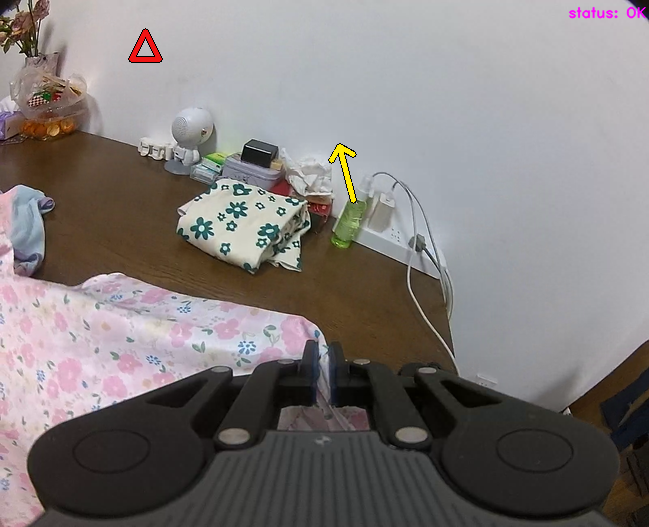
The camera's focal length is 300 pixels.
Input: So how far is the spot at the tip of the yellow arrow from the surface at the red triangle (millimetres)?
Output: 535 millimetres.
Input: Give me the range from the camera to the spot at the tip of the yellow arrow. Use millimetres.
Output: 511 millimetres.
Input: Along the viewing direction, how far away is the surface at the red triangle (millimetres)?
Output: 447 millimetres.
